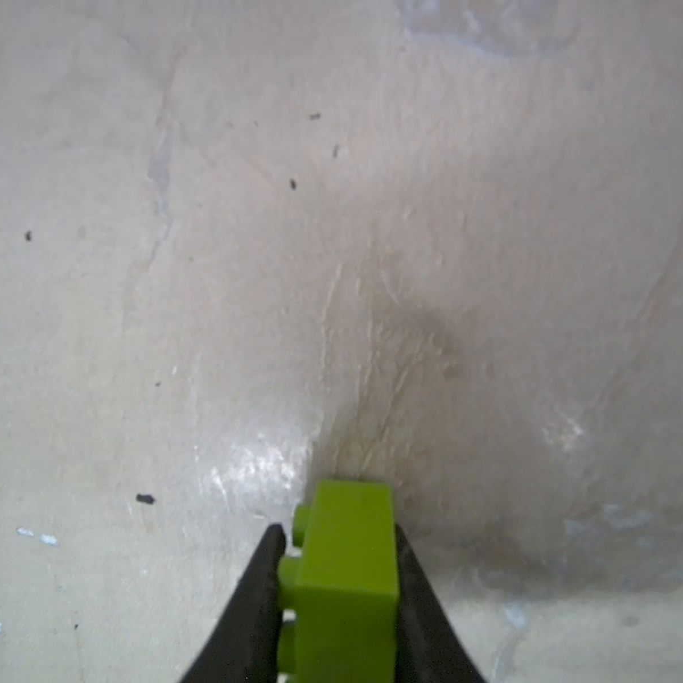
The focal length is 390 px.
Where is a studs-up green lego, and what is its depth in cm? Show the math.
Pixel: (337, 584)
Opposite edges: (279, 581), (397, 582)
Size in the image = sqrt((397 - 279)^2 + (582 - 581)^2) = 118 px
Physical size: about 2.3 cm
Depth = focal length * physical size / size in the image = 390 * 2.3 / 118 = 7.6 cm
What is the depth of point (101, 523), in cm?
12.3
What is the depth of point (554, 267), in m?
0.084
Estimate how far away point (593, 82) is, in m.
0.077
